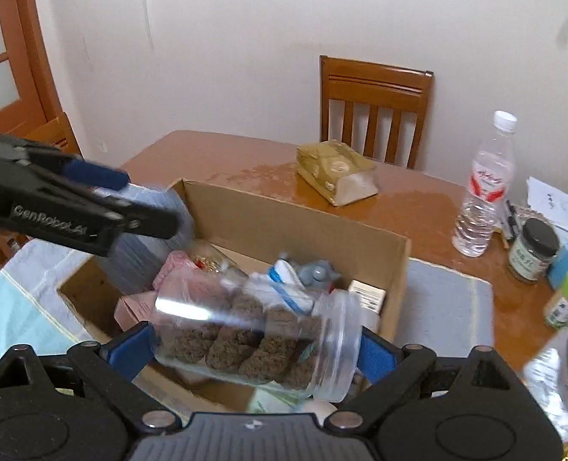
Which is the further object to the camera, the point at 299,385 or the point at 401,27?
the point at 401,27

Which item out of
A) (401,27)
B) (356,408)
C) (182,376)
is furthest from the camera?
(401,27)

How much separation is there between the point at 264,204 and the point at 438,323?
0.253 m

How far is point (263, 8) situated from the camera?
3.067 ft

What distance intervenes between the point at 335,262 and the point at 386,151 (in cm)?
85.7

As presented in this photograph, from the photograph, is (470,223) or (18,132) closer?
(470,223)

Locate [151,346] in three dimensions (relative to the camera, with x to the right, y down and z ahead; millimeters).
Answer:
(-54, 47, 115)

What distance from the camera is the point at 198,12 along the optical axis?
101.0cm

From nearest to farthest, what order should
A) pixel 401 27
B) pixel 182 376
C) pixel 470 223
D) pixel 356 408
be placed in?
pixel 356 408 → pixel 182 376 → pixel 470 223 → pixel 401 27

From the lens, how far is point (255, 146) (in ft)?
2.262

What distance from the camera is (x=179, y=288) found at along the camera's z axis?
0.123 metres

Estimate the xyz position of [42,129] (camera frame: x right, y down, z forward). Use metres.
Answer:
(-0.607, -0.277, 0.609)

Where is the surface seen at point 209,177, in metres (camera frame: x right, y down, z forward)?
(-0.141, -0.103, 0.590)

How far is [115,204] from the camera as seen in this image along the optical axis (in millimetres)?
132

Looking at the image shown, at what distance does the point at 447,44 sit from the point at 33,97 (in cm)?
217.9

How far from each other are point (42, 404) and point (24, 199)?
3.52 inches

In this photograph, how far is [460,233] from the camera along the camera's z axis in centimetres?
42.8

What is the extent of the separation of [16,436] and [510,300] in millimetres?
509

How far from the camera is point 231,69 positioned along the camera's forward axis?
1.143 metres

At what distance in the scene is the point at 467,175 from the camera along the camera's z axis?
1.033 metres

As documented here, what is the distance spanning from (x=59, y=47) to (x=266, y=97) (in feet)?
4.501

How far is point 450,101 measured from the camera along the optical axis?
911mm

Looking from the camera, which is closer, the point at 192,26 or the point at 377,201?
the point at 377,201
